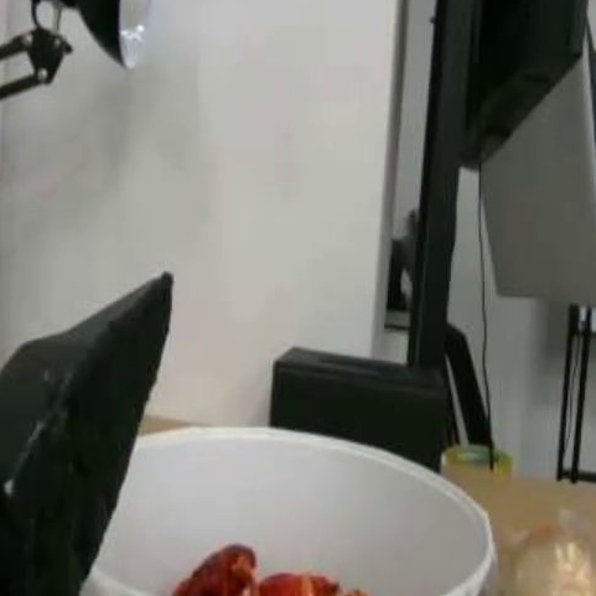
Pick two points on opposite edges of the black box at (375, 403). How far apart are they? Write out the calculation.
True size ≈ 19.9 cm
Edges: (272, 376), (446, 423)
Apparent size = sqrt((446 - 272)^2 + (423 - 376)^2) = 180 px
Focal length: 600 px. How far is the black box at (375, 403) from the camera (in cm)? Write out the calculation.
Distance from the camera = focal length * true size / apparent size = 600 * 19.9 / 180 = 66.3 cm
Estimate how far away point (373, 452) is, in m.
0.426
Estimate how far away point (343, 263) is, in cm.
81.1
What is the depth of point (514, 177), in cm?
191.2
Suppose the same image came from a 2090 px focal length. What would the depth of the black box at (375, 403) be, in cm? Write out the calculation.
Distance from the camera = focal length * true size / apparent size = 2090 * 19.9 / 180 = 231.1 cm
